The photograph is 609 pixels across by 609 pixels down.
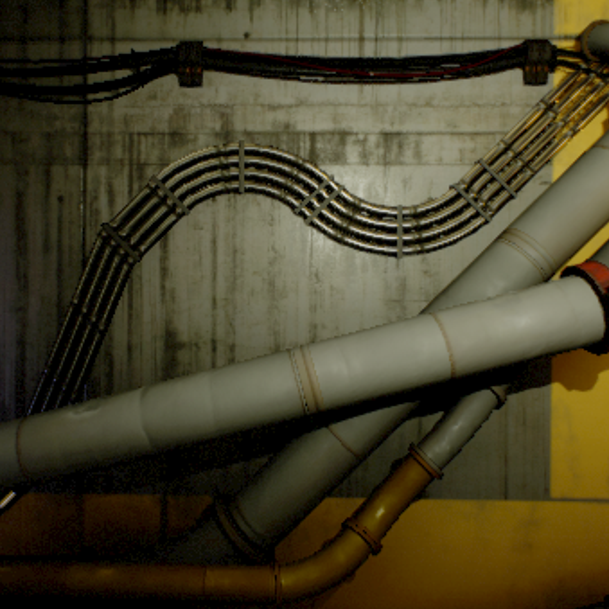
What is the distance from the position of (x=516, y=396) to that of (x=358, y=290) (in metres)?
1.66

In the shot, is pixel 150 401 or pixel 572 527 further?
pixel 572 527

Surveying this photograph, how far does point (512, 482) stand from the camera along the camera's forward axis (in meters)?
5.29

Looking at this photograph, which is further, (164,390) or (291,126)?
(291,126)

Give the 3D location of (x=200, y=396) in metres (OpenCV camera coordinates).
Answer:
(-0.72, 0.62, 3.90)

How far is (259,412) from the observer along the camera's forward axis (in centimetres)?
392

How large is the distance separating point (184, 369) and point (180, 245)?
1104mm

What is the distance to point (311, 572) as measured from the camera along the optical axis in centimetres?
418

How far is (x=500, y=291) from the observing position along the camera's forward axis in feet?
14.6

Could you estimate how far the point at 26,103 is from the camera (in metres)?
4.88

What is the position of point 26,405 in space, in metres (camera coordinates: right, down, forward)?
(-2.51, 0.90, 5.01)

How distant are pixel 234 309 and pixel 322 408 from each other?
4.83 ft

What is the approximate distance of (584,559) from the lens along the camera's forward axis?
211 inches

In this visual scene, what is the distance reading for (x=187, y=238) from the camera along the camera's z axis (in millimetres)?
5025

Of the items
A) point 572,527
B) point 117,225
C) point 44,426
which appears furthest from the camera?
point 572,527

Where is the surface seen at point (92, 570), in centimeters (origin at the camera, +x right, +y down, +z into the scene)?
(-153, 189, 409)

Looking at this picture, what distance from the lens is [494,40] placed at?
5.09 meters

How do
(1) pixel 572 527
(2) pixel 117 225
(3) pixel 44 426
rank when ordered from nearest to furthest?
(3) pixel 44 426 → (2) pixel 117 225 → (1) pixel 572 527

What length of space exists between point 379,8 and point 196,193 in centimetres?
230

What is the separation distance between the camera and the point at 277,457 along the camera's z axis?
15.1 feet

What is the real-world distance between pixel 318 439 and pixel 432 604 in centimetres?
207

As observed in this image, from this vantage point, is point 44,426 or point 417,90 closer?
point 44,426

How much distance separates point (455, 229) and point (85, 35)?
3.70m
